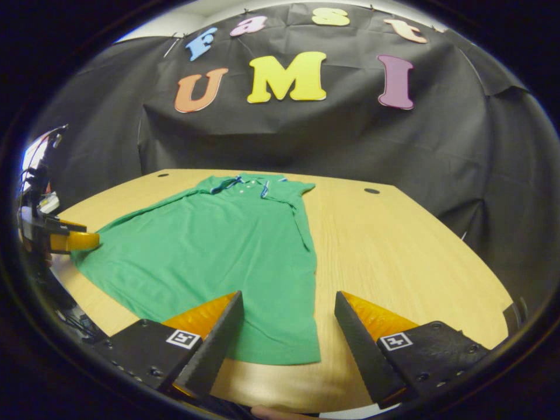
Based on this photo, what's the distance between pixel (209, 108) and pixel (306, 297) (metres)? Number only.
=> 0.954
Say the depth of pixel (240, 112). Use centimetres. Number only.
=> 72.5
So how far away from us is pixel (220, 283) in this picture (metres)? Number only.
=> 0.197
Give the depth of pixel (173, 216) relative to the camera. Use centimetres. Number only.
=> 35.6
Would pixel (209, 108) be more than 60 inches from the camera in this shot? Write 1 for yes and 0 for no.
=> 0
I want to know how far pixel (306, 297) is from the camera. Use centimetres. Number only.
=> 17.9
